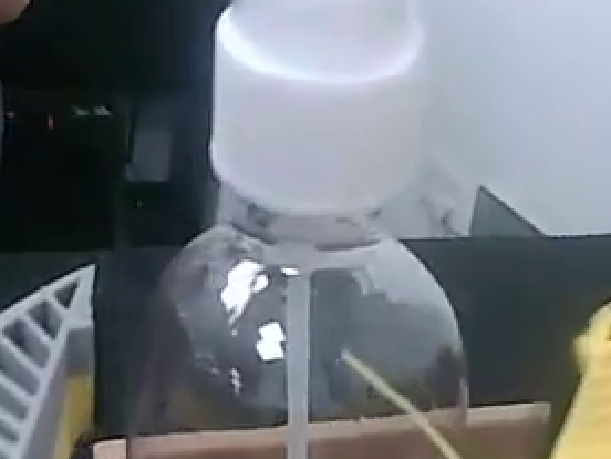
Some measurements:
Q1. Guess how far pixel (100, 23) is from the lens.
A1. Roughly 57 inches from the viewpoint.

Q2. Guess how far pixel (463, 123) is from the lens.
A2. Roughly 48 inches from the viewpoint.

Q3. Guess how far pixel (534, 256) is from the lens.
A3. Roughly 15 inches from the viewpoint.

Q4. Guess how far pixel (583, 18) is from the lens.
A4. Roughly 39 inches from the viewpoint.

